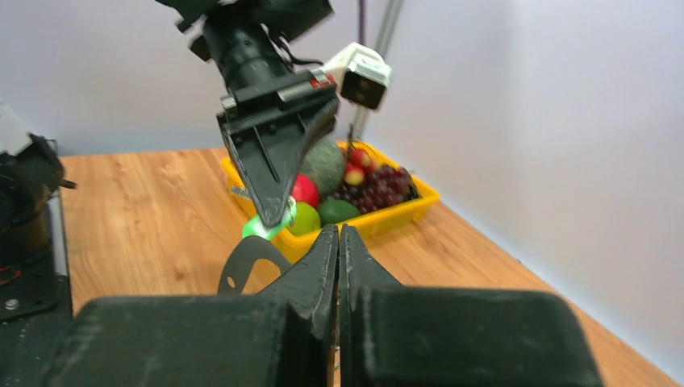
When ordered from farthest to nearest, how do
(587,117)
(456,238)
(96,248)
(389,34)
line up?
(389,34), (456,238), (587,117), (96,248)

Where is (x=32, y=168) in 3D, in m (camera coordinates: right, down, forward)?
(-0.320, -0.024, 0.358)

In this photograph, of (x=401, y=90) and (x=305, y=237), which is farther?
(x=401, y=90)

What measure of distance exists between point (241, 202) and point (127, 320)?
23.18 inches

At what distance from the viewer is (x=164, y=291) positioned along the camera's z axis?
0.43 meters

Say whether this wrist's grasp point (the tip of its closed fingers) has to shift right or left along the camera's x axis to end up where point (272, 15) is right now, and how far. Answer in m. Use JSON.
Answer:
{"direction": "left", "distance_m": 0.051}

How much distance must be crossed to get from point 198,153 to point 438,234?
527 millimetres

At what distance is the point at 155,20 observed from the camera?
0.62m

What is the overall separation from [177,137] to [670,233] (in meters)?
0.91

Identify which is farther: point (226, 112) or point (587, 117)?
point (587, 117)

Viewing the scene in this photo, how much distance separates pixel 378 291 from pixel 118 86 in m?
0.77

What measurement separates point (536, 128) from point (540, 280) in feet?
0.95

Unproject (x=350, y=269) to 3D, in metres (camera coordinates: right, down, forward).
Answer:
(0.003, 0.021, 0.093)

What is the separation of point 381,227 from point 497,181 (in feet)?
0.94

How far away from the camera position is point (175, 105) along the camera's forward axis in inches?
28.33

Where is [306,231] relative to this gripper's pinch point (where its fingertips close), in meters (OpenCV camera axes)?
(-0.041, 0.042, 0.368)

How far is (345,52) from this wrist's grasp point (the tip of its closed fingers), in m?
0.21

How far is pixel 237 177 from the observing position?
22.96 inches

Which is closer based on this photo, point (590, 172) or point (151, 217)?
point (151, 217)

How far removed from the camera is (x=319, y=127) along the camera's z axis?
29.3cm

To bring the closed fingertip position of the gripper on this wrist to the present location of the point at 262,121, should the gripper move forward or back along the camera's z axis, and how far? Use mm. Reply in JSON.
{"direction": "forward", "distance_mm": 123}

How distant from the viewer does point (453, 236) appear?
708 millimetres

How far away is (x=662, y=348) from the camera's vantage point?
0.55 meters

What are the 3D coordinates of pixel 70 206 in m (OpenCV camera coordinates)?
(-0.401, 0.023, 0.513)

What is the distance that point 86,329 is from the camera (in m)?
0.03

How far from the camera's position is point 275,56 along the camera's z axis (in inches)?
11.95

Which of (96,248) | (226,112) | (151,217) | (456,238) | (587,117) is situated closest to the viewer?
(226,112)
